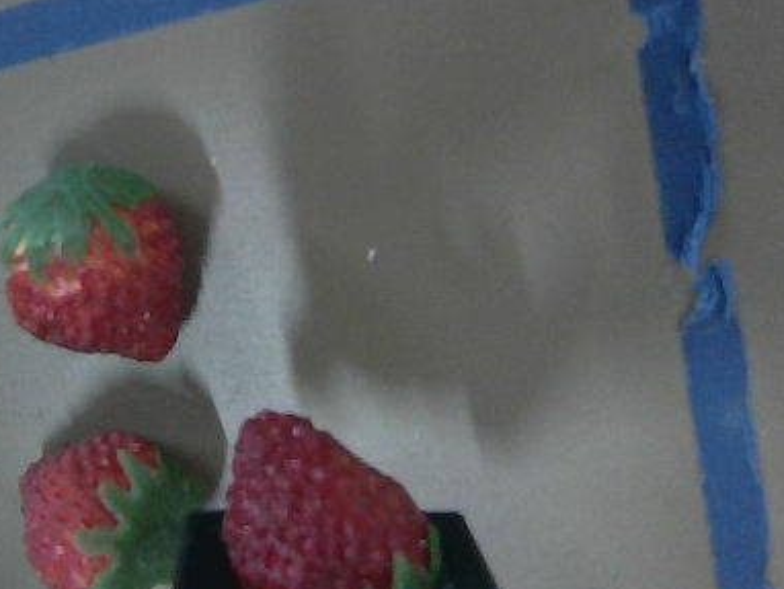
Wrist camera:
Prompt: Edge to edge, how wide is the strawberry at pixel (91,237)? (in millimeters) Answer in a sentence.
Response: The span of the strawberry at pixel (91,237) from edge to edge is 29 mm.

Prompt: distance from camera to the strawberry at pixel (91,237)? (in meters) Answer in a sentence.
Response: The depth of the strawberry at pixel (91,237) is 0.151 m.

